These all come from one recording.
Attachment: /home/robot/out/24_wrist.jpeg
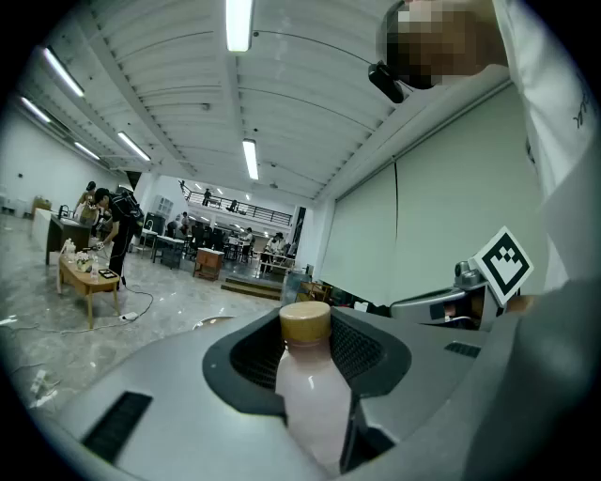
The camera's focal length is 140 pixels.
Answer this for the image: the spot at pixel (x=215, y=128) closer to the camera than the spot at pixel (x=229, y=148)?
yes
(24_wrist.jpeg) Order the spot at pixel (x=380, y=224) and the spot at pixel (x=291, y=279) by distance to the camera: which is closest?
spot at pixel (x=380, y=224)
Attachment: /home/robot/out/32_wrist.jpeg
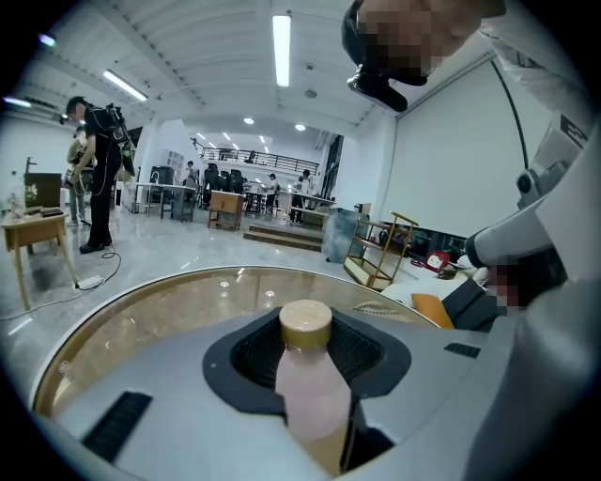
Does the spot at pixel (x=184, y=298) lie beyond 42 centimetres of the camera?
no
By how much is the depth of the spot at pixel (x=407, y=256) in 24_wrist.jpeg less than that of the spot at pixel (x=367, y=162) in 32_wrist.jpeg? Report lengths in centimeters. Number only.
107
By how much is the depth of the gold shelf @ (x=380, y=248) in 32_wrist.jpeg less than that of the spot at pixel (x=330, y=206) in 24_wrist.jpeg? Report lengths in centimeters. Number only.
187
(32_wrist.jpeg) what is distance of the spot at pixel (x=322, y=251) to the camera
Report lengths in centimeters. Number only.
238
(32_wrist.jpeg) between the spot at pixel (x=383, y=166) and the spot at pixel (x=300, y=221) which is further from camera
spot at pixel (x=300, y=221)
